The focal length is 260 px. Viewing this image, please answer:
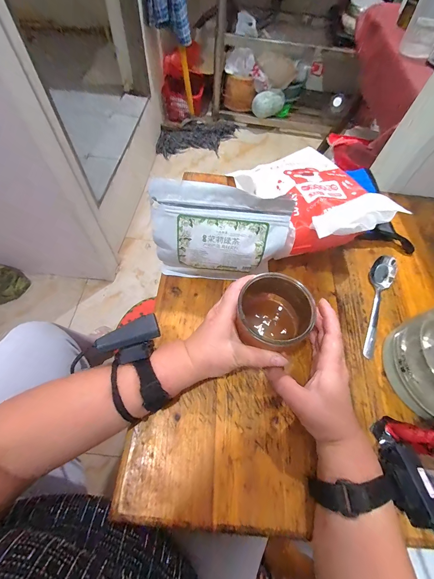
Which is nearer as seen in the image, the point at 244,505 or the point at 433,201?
the point at 244,505

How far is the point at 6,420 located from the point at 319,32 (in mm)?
1908

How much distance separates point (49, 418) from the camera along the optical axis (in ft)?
0.85

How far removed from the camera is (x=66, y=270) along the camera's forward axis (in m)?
1.23

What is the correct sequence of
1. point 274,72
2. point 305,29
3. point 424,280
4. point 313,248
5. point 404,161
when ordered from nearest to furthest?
point 313,248
point 424,280
point 404,161
point 305,29
point 274,72

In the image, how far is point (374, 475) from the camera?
260 millimetres

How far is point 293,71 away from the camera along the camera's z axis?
4.706 ft

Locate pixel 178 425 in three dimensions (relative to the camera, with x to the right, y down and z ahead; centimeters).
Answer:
(-4.8, 16.8, 32.0)

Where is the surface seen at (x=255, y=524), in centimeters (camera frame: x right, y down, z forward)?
(4.2, 25.5, 28.1)

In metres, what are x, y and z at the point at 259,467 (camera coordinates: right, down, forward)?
(0.050, 0.209, 0.305)

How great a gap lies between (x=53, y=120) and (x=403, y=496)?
2.931 feet

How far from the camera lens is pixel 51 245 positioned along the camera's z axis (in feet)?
3.73

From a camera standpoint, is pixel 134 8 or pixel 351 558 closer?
pixel 351 558

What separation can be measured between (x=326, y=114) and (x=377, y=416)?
73.62 inches

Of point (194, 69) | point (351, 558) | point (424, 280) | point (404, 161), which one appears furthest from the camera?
point (194, 69)

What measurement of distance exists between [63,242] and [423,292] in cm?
129.8

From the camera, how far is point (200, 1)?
1417 mm

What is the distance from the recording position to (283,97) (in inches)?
57.47

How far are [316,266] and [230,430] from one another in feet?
0.97

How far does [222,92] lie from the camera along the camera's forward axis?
1.48 m

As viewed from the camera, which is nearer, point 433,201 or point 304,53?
point 433,201

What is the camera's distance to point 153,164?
137.4cm

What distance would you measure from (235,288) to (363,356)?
0.22 metres
